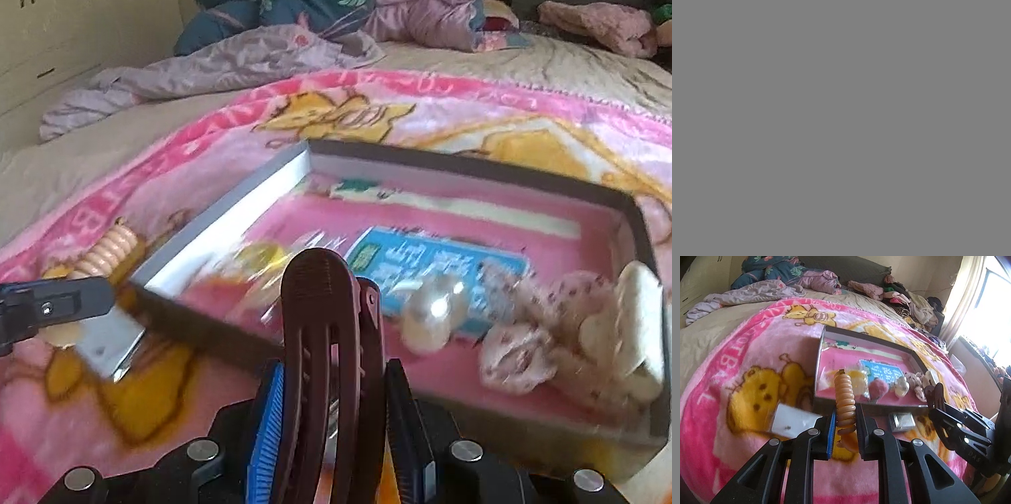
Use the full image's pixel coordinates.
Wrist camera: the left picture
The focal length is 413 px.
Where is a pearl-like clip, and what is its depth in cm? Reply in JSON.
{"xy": [435, 314], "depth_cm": 19.8}
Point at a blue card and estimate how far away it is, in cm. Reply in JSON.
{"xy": [438, 260], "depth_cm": 27.3}
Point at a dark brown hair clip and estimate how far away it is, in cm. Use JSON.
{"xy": [328, 367], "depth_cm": 11.0}
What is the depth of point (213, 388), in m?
0.215
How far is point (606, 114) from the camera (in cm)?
51.5
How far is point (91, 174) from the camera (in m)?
0.554
